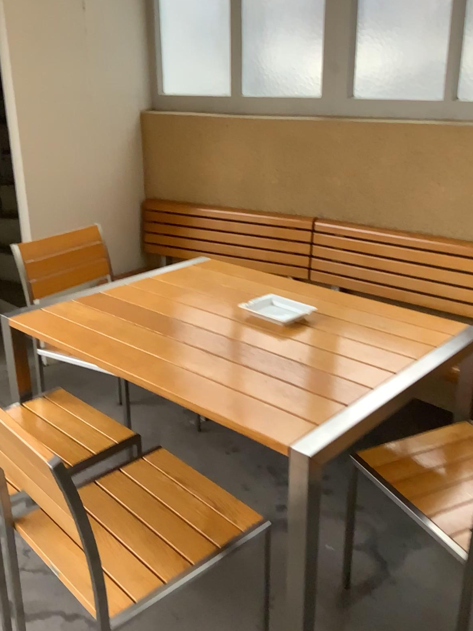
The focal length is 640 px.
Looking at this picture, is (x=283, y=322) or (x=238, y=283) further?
(x=238, y=283)

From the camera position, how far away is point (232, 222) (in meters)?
3.33

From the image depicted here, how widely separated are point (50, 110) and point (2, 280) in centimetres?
149

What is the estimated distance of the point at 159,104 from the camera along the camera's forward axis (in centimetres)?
347

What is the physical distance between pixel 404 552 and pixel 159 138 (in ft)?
7.91

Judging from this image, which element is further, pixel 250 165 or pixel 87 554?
pixel 250 165

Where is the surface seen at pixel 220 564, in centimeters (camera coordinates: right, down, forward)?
(-5, 76, 200)

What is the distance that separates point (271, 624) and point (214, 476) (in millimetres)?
707

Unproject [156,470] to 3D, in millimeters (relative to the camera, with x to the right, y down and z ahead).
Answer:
(-210, 409, 1714)

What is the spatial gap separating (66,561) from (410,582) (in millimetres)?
1073

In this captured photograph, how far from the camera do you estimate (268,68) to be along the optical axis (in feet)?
10.4

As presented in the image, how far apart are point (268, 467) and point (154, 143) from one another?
1.92 m

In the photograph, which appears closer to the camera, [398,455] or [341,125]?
[398,455]

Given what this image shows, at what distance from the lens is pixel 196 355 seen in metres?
1.71

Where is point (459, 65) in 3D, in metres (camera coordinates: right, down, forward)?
(0.93, -1.05, 2.65)

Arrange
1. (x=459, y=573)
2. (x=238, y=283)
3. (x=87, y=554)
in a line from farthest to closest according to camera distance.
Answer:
(x=238, y=283) → (x=459, y=573) → (x=87, y=554)

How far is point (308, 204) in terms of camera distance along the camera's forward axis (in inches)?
123

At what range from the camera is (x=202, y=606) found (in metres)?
1.86

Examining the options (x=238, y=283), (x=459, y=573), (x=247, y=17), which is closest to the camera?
(x=459, y=573)

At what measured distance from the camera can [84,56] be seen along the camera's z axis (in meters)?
3.13

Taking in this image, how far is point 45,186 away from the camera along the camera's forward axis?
10.2 feet

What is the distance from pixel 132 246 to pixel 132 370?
2.14 metres

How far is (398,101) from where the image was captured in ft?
9.31
